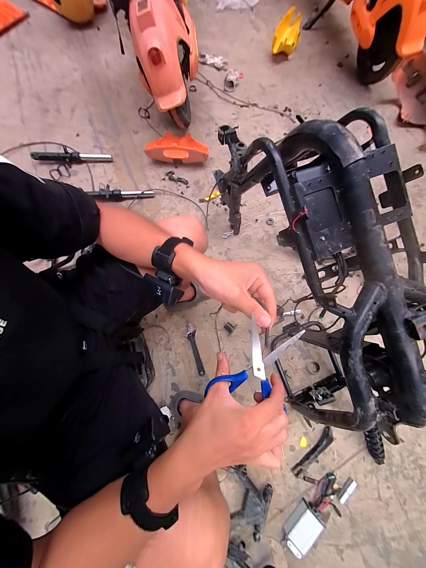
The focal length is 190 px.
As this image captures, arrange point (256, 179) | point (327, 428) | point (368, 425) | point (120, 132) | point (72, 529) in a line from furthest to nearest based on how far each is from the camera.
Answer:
point (120, 132) > point (327, 428) > point (256, 179) > point (368, 425) > point (72, 529)

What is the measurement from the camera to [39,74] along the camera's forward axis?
104.1 cm

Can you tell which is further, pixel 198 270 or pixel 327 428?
pixel 327 428

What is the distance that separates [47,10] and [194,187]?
4.774ft

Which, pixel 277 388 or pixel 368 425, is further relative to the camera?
pixel 368 425

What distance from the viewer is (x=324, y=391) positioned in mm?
666

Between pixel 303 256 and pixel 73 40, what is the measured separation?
1775mm

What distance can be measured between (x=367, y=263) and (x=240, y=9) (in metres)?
2.219

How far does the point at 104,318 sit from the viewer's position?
15.38 inches

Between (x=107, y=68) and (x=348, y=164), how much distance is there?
154.6 cm

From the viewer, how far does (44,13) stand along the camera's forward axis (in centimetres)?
109.8

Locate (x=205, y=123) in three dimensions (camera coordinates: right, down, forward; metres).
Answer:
(-0.040, -0.866, 1.022)

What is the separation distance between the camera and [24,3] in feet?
3.763

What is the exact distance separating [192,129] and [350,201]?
3.383 ft

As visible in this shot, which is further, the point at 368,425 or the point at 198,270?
the point at 368,425

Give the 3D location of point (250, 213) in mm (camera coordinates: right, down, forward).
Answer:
(174, -328, 878)

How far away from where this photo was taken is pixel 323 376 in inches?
28.29

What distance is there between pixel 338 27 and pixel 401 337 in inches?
88.90

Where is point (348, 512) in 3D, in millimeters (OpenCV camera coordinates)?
(437, 740, 613)

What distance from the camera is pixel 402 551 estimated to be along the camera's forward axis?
58.0cm

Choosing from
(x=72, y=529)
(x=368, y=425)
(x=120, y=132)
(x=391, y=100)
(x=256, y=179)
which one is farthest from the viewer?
(x=391, y=100)

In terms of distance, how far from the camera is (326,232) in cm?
29.0

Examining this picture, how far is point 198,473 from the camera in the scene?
0.706ft
